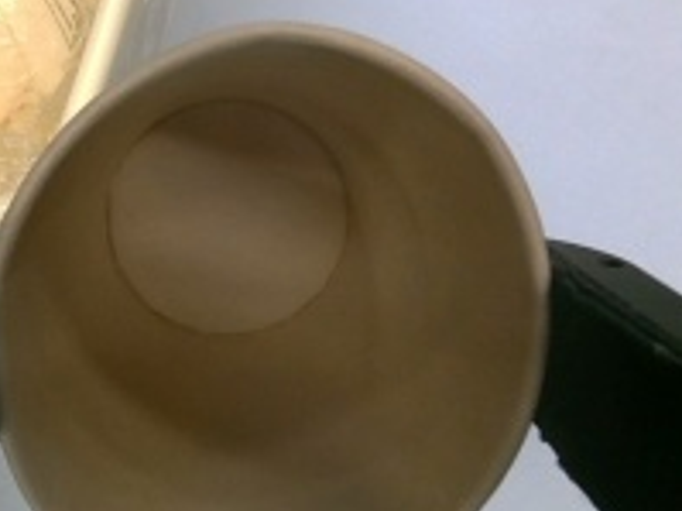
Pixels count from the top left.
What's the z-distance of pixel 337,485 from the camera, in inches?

About 5.0 in from the camera.

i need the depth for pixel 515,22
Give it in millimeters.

Roughly 367 mm from the viewpoint.

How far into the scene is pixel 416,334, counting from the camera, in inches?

The camera is 5.5 in from pixel 416,334.

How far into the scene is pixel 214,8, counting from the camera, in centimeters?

That's 33.1 cm.

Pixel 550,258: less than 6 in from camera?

Yes.

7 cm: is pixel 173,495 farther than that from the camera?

Yes.

